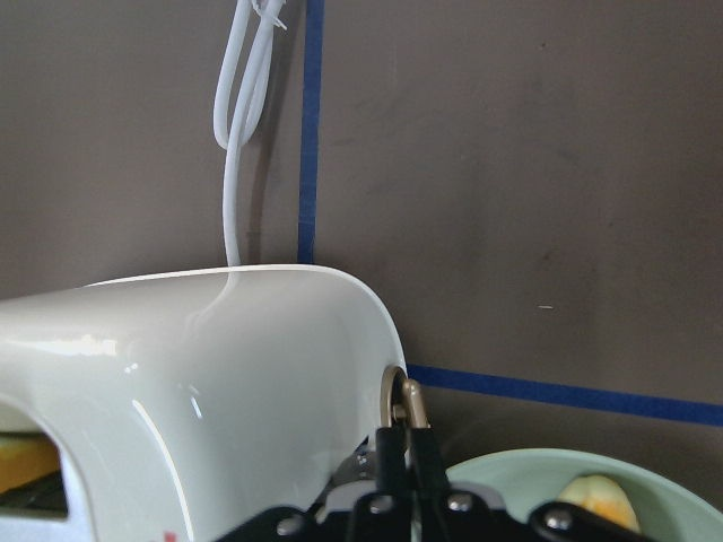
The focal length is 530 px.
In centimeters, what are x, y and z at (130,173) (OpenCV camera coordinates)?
(-14.2, -6.0, 32.0)

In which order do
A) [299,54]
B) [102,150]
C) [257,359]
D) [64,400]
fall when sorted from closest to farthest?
[64,400] < [257,359] < [299,54] < [102,150]

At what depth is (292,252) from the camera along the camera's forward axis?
0.957 ft

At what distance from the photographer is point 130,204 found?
1.057 feet

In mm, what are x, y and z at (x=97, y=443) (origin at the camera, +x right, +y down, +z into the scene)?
(-68, 44, 134)

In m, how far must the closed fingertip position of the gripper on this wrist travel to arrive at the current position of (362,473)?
0.013

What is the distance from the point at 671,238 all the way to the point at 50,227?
14.19 inches

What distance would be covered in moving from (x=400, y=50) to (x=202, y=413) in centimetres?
20.5

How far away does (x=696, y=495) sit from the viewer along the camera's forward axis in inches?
9.41

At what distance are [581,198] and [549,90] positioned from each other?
52 millimetres

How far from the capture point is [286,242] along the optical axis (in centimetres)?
29.2

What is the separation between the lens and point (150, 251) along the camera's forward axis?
1.052 feet

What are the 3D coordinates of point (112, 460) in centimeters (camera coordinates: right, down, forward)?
(-6.4, 4.8, 13.3)

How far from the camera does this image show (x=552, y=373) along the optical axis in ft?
0.835

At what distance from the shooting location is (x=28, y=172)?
345mm

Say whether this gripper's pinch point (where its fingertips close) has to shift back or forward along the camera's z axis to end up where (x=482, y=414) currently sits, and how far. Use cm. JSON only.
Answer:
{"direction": "forward", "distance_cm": 10.6}

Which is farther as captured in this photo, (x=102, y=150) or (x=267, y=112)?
(x=102, y=150)

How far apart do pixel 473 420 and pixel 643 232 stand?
121 mm

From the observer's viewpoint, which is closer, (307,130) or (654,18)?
(654,18)

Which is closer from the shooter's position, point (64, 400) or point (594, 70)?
point (64, 400)

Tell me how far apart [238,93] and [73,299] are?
139 mm

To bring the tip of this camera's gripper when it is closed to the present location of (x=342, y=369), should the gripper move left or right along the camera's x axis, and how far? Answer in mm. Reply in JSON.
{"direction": "left", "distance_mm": 19}

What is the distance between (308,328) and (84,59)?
253 millimetres

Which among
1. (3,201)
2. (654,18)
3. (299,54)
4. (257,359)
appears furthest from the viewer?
(3,201)

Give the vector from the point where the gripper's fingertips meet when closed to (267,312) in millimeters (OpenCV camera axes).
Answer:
(-45, -44, 20)

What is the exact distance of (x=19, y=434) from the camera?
0.155 m

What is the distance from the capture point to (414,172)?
266mm
